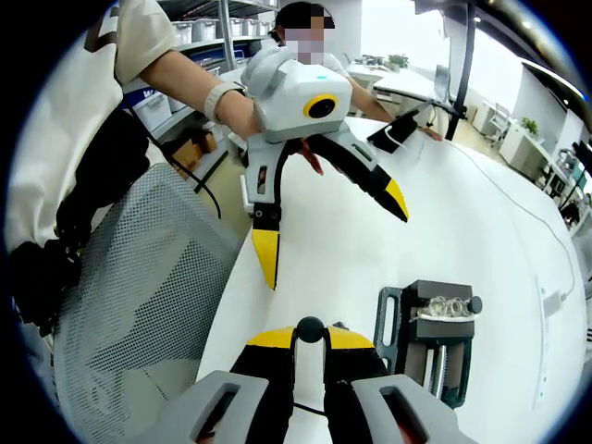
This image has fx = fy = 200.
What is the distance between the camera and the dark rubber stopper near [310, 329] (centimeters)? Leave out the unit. 11.8
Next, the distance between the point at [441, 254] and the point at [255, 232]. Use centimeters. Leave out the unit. 25.1
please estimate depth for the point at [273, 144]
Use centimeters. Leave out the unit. 16.2
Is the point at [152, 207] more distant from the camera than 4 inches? yes
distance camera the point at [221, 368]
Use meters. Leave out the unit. 0.166
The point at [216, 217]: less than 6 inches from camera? no
